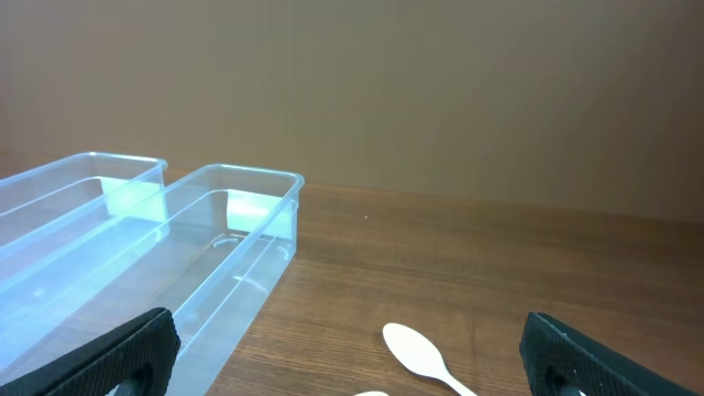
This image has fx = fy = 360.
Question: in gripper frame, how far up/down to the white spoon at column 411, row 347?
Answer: Down 7.2 in

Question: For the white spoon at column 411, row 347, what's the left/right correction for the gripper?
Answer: Right 2.2 in

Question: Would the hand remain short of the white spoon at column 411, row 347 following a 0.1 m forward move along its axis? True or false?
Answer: True

